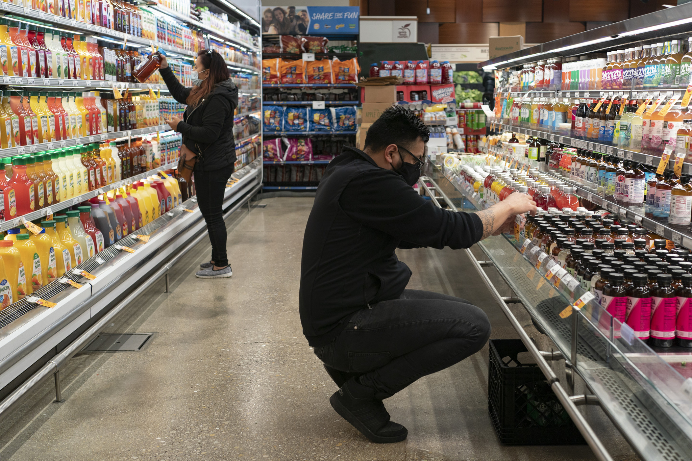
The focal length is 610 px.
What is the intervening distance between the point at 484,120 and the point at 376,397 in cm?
523

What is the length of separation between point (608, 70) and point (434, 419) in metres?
2.12

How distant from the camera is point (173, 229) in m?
4.69

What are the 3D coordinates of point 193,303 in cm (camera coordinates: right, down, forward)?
(-111, 53, 442)

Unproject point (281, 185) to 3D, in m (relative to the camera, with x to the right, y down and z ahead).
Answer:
(-1.04, -0.73, 9.78)

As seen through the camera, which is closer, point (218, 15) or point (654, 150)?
point (654, 150)

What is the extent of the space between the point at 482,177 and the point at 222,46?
4.41 meters

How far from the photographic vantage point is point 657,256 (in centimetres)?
215

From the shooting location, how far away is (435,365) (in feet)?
8.00

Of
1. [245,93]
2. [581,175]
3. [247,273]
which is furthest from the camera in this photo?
[245,93]

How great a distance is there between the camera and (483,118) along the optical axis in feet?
23.4

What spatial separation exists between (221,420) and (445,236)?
135cm

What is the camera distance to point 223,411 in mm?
2869

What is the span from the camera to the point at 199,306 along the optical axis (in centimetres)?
436

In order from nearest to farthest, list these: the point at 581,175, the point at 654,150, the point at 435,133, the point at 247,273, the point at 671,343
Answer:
1. the point at 671,343
2. the point at 654,150
3. the point at 581,175
4. the point at 247,273
5. the point at 435,133

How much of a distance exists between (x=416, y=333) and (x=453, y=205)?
1992 millimetres

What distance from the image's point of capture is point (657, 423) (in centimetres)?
155

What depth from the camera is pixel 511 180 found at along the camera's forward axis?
11.8ft

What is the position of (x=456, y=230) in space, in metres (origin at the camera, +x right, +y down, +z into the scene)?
(0.42, 0.00, 2.34)

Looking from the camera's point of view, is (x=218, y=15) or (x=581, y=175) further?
(x=218, y=15)

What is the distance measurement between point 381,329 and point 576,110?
211 cm

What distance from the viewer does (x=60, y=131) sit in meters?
3.35

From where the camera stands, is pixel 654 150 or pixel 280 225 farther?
pixel 280 225
